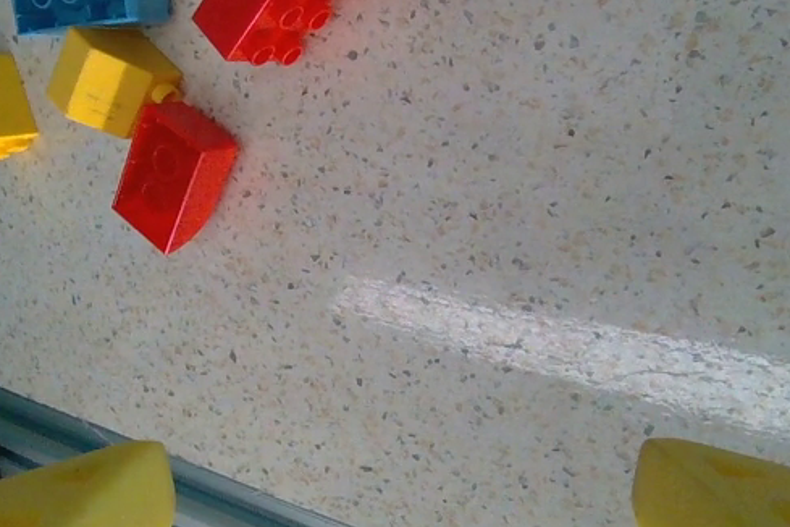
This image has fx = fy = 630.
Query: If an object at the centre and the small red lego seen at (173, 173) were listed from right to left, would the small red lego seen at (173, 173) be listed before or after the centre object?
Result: after
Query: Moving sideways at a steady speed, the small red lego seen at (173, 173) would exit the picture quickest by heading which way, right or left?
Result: left
